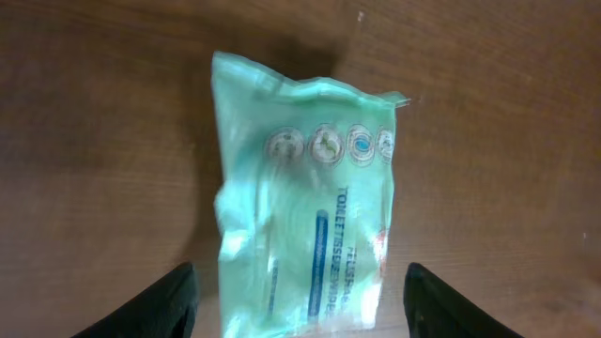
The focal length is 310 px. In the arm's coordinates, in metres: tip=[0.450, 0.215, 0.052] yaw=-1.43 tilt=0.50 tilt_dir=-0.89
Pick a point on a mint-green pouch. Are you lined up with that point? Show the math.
Mint-green pouch: pixel (303, 202)
Spot straight below the gripper: (273, 251)
Offset right in the image ≈ 0.012 m
Offset up in the image ≈ 0.018 m
Image right, in the arm's axes = (cos(yaw), sin(yaw)) = (cos(-1.43), sin(-1.43)) = (0.140, -0.990)
Image up, in the arm's axes = (-sin(yaw), cos(yaw)) = (0.990, 0.140)
Move = offset right × image right + offset up × image up = 0.012 × (0.140, -0.990) + 0.018 × (0.990, 0.140) = (0.019, -0.009) m
Target = tip + move = (0.450, 0.215) + (0.019, -0.009) = (0.469, 0.206) m
Distance to move = √(0.019² + (-0.009)²) = 0.021 m
Lined up (within 0.02 m)? 0.021 ≥ 0.02, so no
